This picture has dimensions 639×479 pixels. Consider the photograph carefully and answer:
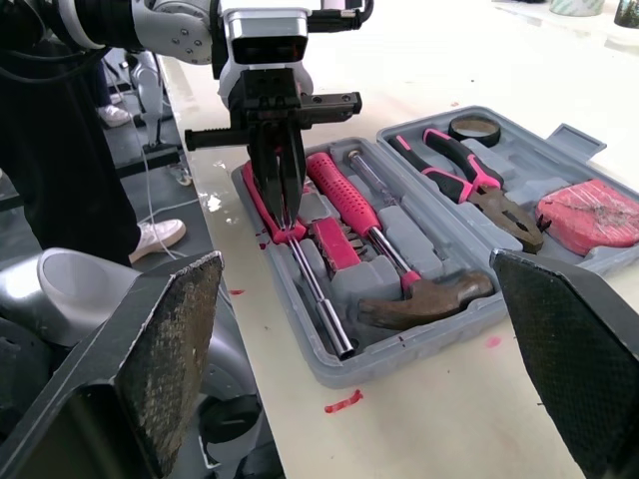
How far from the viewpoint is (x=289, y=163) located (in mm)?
242

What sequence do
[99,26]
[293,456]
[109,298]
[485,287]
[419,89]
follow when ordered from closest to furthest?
1. [293,456]
2. [485,287]
3. [99,26]
4. [109,298]
5. [419,89]

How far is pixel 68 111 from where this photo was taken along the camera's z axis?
83.9 centimetres

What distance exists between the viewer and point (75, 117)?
2.814 ft

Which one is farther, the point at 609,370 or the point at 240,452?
the point at 240,452

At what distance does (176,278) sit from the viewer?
75 mm

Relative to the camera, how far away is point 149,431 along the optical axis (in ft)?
0.203

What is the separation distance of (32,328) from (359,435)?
0.284 m

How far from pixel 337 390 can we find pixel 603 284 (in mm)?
141

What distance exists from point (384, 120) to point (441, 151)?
0.299 ft

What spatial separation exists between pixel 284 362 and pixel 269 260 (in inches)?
2.43

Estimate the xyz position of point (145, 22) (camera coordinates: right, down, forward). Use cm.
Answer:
(-13.2, -16.4, 29.1)

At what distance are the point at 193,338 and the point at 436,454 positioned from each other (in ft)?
0.445

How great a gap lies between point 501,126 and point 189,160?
0.286 m

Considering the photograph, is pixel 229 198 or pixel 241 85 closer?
pixel 241 85

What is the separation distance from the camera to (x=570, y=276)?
0.074 metres

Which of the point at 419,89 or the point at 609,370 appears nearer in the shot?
the point at 609,370

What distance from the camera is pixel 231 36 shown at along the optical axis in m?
0.200

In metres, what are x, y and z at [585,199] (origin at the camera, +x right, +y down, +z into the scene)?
(0.177, -0.027, 0.255)

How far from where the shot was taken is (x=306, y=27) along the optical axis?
7.95 inches

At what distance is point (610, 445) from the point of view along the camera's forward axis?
61 millimetres

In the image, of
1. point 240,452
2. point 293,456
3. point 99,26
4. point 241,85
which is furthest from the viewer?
point 240,452

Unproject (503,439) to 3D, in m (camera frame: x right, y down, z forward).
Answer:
(0.081, 0.088, 0.168)
